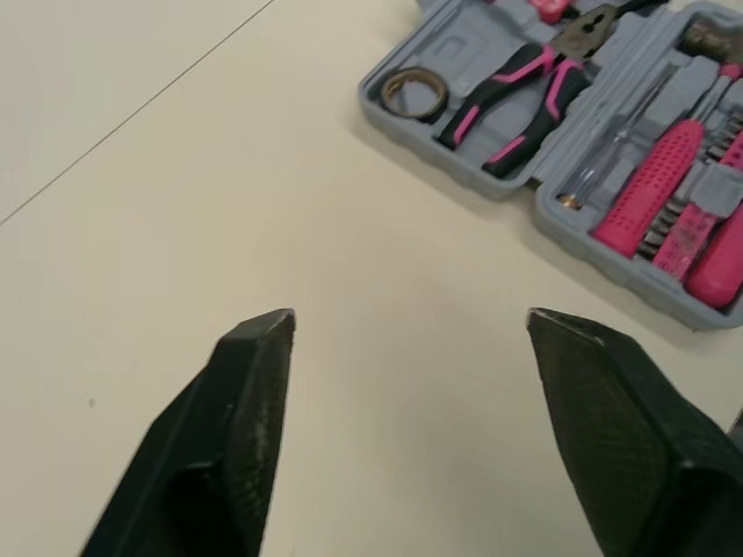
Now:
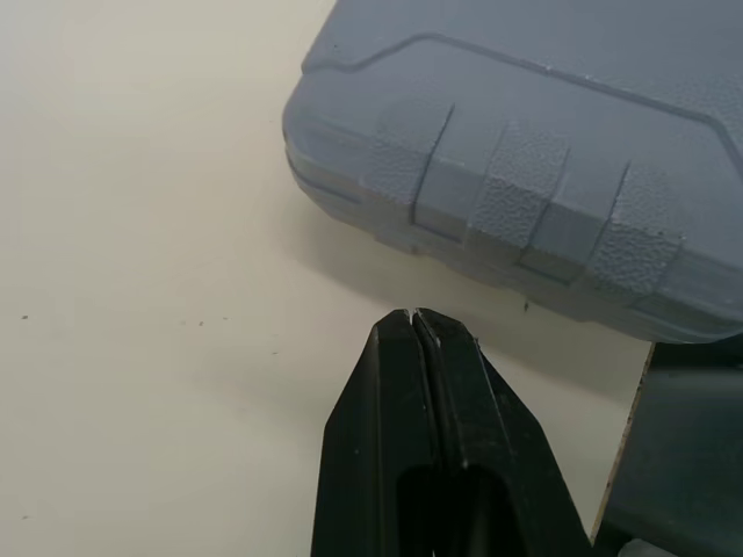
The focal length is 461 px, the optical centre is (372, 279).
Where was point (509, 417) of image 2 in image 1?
on the gripper
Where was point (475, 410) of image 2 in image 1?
on the gripper
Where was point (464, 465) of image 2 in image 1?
on the gripper
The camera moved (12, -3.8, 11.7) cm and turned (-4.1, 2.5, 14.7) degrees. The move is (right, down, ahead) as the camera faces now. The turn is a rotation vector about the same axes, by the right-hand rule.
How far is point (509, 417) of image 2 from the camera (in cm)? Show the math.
Match in image 1: it moves with the camera, so can't triangulate
Depth by eye: about 6.3 cm
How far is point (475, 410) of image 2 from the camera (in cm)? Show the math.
Match in image 1: it moves with the camera, so can't triangulate
Depth by eye: about 6.2 cm
